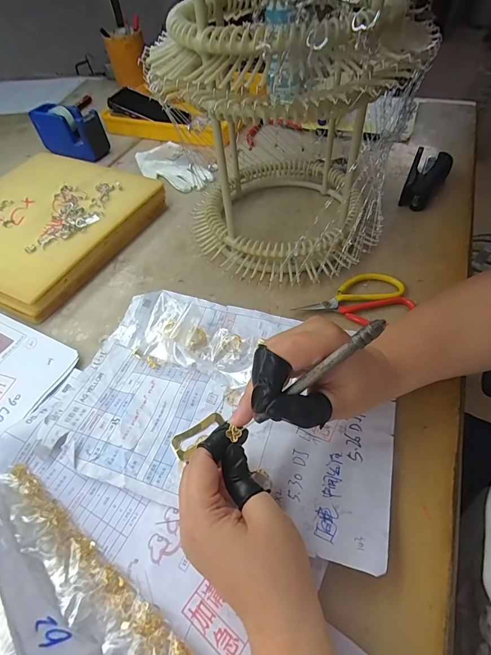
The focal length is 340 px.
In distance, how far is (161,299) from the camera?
0.366 meters

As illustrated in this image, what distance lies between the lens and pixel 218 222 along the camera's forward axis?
1.417ft

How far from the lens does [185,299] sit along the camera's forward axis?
39.0 cm

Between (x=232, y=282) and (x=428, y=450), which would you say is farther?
(x=232, y=282)

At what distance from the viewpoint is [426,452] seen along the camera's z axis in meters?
0.282

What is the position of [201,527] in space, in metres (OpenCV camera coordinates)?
(-0.025, 0.114, 0.197)

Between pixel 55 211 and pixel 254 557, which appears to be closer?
pixel 254 557

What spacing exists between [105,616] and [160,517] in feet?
0.210

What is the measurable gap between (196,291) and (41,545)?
278 mm

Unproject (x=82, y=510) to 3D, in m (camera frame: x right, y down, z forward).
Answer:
(-0.129, 0.145, 0.272)

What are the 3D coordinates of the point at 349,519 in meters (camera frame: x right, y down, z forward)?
(0.076, 0.140, 0.249)

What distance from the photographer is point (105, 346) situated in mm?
362

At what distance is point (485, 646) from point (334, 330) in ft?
0.850

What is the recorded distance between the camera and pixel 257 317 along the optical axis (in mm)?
376

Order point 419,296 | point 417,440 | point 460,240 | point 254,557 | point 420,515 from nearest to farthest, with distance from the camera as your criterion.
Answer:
point 254,557
point 420,515
point 417,440
point 419,296
point 460,240

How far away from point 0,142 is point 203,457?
0.858 m

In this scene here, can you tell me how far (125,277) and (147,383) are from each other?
16.7 centimetres

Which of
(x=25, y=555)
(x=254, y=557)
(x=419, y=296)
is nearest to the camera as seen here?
(x=254, y=557)

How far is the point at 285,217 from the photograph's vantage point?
485 millimetres

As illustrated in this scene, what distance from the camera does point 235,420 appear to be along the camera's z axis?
9.40 inches

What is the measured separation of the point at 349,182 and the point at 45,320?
14.45 inches

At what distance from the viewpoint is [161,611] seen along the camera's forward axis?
0.229 metres

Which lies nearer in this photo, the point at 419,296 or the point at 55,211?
the point at 419,296
